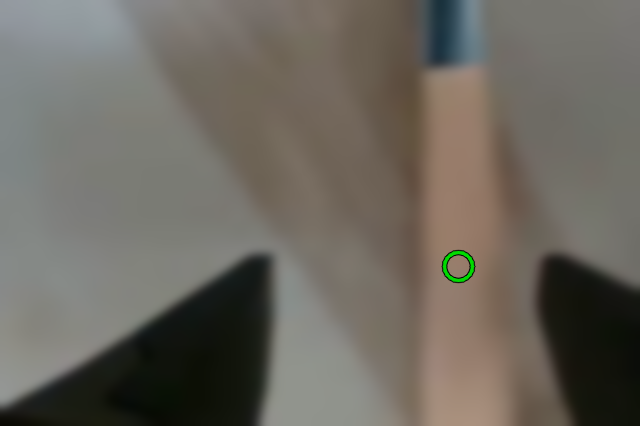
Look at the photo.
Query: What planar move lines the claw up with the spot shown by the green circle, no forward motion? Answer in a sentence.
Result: The planar move that aligns the end effector with the spot shown by the green circle is 0.9 cm right and 0.2 cm up.
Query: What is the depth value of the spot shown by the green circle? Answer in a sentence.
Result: Relative to the camera, the spot shown by the green circle sits at a depth of 11.2 cm.
